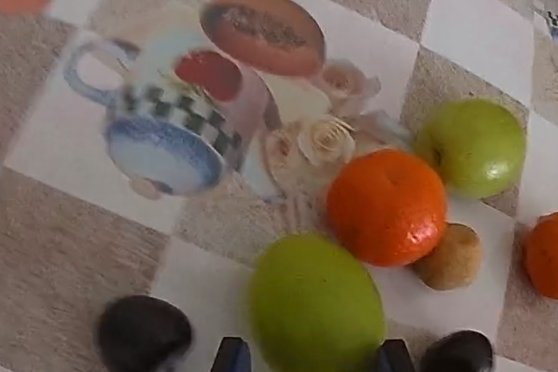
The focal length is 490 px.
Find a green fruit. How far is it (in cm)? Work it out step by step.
Position in the image: (316, 303)
Endpoints: (255, 336), (379, 296)
Apparent span = sqrt((379 - 255)^2 + (336 - 296)^2) = 130 px
Real span ≈ 3.5 cm
Depth = focal length * real span / apparent span = 490 * 3.5 / 130 = 13.2 cm
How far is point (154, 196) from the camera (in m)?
0.160
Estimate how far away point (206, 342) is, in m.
0.152
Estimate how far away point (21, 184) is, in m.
0.145
